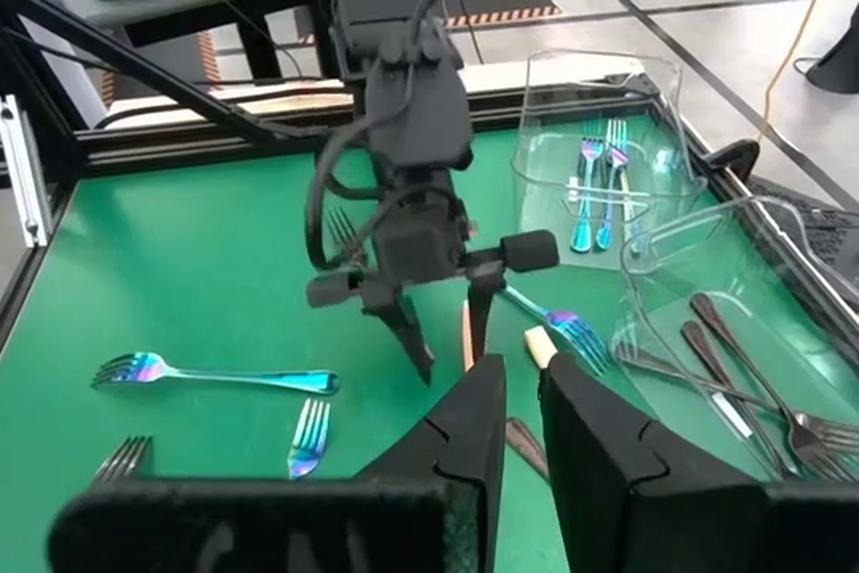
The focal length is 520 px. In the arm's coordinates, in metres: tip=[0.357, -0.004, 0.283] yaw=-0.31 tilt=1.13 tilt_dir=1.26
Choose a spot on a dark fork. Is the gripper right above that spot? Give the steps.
Dark fork: at (123, 462)
Where the gripper would land: below the picture
Offset right in the picture ≈ -0.273 m
Offset up in the picture ≈ 0.109 m
Picture right, in the arm's axes = (cos(yaw), sin(yaw)) = (cos(-0.31), sin(-0.31)) = (0.952, -0.305)
Picture up, in the arm's axes = (-sin(yaw), cos(yaw)) = (0.305, 0.952)
Move = offset right × picture right + offset up × picture up = -0.273 × (0.952, -0.305) + 0.109 × (0.305, 0.952) = (-0.227, 0.187) m
Target = tip + move = (0.357, -0.004) + (-0.227, 0.187) = (0.130, 0.183) m
Length of the move = √((-0.227)² + 0.187²) = 0.294 m
Lined up (within 0.02 m)? 0.294 ≥ 0.02, so no
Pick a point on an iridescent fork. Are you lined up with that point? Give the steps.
Iridescent fork: at (565, 320)
Where the gripper would land: below the picture
Offset right in the picture ≈ 0.066 m
Offset up in the picture ≈ 0.236 m
Picture right, in the arm's axes = (cos(yaw), sin(yaw)) = (cos(-0.31), sin(-0.31)) = (0.952, -0.305)
Picture up, in the arm's axes = (-sin(yaw), cos(yaw)) = (0.305, 0.952)
Move = offset right × picture right + offset up × picture up = 0.066 × (0.952, -0.305) + 0.236 × (0.305, 0.952) = (0.135, 0.205) m
Target = tip + move = (0.357, -0.004) + (0.135, 0.205) = (0.492, 0.201) m
Length of the move = √(0.135² + 0.205²) = 0.245 m
Lined up (within 0.02 m)? 0.245 ≥ 0.02, so no
